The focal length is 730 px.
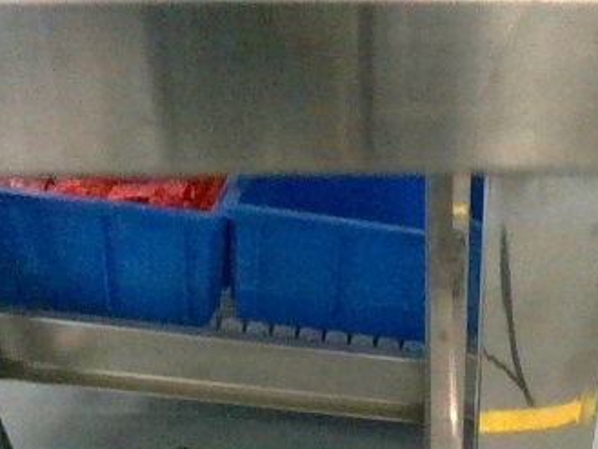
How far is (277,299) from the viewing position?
97.3cm

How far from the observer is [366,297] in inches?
37.67

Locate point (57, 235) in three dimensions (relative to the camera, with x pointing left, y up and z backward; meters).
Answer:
(0.294, -0.017, -0.957)

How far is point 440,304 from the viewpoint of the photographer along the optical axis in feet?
2.49

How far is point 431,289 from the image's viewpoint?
0.77 metres

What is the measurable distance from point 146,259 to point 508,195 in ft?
2.65

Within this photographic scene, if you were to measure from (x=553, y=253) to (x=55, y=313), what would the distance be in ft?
2.82

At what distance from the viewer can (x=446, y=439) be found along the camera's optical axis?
0.80 metres

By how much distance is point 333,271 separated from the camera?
3.088 feet

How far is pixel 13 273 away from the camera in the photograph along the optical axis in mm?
994

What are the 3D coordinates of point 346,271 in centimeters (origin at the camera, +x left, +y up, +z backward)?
(-6.3, -6.2, -94.0)

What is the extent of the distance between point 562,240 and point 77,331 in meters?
0.84

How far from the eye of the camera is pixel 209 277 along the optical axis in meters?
0.97

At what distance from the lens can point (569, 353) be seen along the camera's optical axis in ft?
0.68

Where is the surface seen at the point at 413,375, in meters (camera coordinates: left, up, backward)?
(-0.150, -0.198, -0.925)
